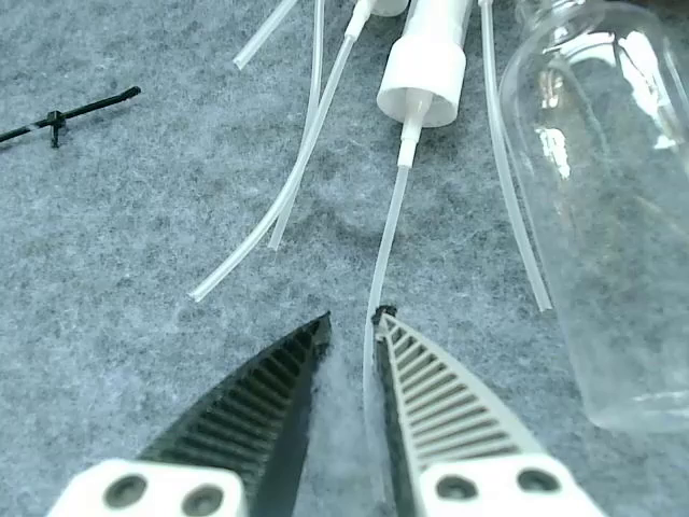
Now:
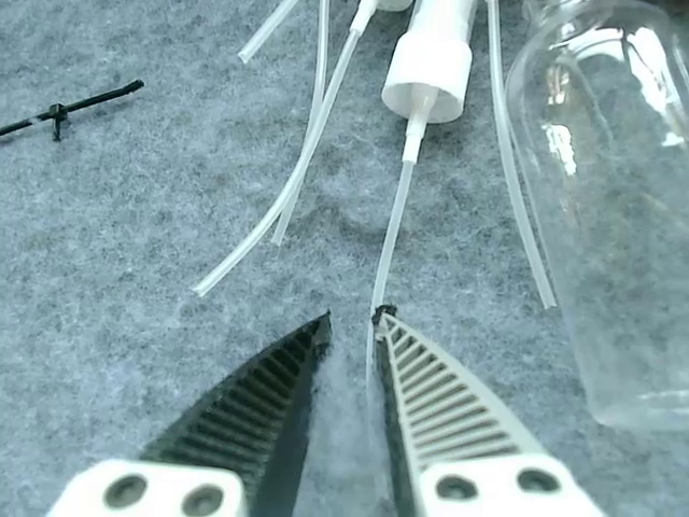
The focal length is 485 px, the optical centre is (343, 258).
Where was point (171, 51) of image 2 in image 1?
[168, 57]
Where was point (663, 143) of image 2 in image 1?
[655, 146]
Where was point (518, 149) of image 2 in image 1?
[512, 152]
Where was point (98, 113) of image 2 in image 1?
[95, 120]
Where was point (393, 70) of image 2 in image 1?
[388, 75]
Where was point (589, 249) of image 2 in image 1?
[584, 251]
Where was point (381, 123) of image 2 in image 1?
[376, 127]
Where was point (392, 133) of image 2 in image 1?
[387, 137]
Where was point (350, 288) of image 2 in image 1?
[346, 292]
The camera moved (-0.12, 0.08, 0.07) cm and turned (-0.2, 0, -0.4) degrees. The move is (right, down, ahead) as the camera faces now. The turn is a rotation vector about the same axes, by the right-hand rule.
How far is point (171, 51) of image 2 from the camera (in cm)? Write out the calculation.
Same point in image 1: (168, 57)
Lens distortion: small
Without the rotation = (168, 57) rotated by (0.2, 0, 0.4) degrees = (169, 54)
Disparity in y = 54 - 51 = 3 px, too small to triangulate
Depth ≈ 17.1 cm
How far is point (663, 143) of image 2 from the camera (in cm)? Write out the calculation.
Same point in image 1: (655, 146)
Lens distortion: small
Without the rotation = (655, 146) rotated by (0.2, 0, 0.4) degrees = (656, 146)
Disparity in x = 656 - 663 = -7 px, too small to triangulate
Depth ≈ 12.8 cm
